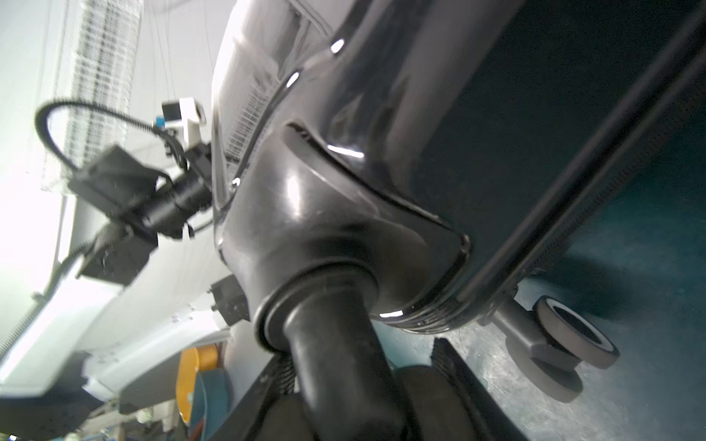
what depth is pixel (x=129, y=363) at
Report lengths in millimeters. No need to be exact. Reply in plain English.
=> The camera is 402 millimetres from pixel (x=129, y=363).
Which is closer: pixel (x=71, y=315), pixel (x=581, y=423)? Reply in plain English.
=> Looks like pixel (x=581, y=423).
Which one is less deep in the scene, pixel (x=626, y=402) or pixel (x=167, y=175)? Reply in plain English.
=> Pixel (x=626, y=402) is nearer the lens.
